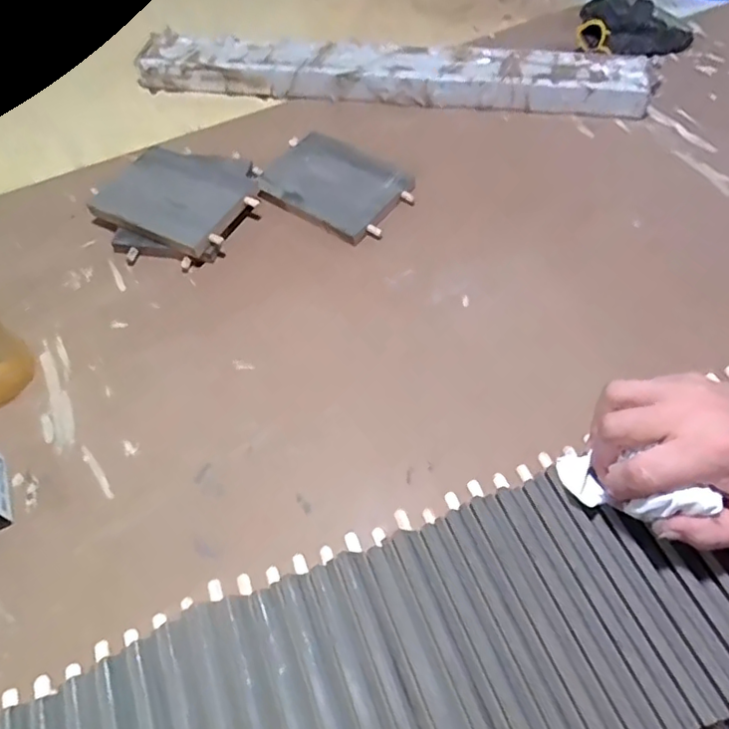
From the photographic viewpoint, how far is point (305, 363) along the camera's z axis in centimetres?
55.5

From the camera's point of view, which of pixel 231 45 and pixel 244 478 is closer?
pixel 244 478

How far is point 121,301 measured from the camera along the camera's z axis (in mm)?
618

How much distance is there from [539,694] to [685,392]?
18.8 cm

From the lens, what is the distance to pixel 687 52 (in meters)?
0.841

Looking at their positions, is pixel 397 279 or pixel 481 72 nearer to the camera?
pixel 397 279

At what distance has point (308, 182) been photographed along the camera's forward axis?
682 millimetres

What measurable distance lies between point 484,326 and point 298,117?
0.442m

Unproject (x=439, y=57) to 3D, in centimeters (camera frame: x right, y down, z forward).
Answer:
(9.8, -40.1, 76.6)

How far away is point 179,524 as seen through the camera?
471 millimetres

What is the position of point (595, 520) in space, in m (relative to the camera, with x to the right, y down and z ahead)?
(0.143, 0.096, 0.363)

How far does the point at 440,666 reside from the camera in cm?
32.8

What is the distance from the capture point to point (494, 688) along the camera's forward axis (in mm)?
319

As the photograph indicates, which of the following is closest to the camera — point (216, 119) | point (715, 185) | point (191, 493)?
point (191, 493)

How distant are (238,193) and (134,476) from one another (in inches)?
13.03

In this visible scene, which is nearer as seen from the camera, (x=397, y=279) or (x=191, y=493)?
(x=191, y=493)

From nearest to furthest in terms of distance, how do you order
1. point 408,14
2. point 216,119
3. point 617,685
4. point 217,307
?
point 617,685, point 217,307, point 216,119, point 408,14

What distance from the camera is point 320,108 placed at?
0.811 metres

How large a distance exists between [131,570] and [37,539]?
0.092m

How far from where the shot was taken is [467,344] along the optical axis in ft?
1.842

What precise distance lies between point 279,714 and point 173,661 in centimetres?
6.7

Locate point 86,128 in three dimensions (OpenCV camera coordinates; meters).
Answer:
(-0.380, -0.322, 0.802)

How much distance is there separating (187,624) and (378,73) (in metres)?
0.692
